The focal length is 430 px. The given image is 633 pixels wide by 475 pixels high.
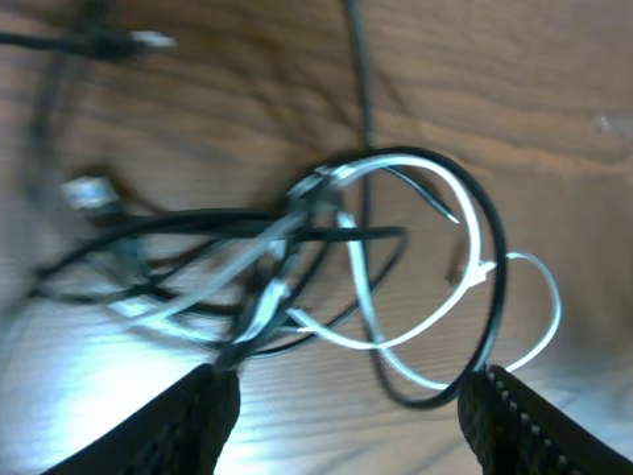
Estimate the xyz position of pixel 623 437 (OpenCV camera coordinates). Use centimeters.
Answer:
(28.6, 18.7, 37.4)

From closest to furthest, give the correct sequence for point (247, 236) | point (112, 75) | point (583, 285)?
1. point (112, 75)
2. point (247, 236)
3. point (583, 285)

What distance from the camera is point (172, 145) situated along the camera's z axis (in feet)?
0.706

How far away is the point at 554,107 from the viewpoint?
294mm

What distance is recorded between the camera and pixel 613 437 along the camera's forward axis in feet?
1.211

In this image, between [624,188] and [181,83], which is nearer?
[181,83]

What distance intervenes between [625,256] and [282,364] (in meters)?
0.302

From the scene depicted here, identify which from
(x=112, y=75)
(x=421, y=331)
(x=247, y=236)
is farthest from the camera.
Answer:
(x=421, y=331)

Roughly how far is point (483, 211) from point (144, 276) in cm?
21.2

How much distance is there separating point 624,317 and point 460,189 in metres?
0.216

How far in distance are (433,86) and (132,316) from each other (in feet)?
0.700

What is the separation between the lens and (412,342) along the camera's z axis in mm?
279

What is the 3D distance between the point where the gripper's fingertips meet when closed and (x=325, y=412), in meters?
0.184

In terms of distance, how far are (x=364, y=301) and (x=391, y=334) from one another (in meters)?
0.031

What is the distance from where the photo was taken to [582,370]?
0.342 meters

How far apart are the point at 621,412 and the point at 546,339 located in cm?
13.6

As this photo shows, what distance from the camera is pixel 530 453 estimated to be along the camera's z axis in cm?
6.7

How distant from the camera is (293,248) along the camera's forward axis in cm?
23.9

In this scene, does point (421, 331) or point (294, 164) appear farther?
point (421, 331)

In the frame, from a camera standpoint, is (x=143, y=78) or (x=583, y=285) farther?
(x=583, y=285)

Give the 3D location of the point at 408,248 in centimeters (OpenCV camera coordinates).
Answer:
(5.8, 0.7, 26.9)

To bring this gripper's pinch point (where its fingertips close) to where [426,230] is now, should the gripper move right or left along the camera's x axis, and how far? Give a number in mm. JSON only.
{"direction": "right", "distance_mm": 64}

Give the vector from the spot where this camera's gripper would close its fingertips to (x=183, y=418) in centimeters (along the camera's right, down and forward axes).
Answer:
(-3.0, -0.2, -1.9)

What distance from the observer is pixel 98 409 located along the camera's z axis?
220mm

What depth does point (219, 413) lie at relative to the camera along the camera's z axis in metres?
0.096

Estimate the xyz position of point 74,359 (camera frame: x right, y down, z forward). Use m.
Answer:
(-0.116, 0.059, 0.214)

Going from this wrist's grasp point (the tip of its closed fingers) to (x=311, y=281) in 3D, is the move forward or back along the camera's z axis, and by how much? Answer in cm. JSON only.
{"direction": "forward", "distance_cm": 15.5}
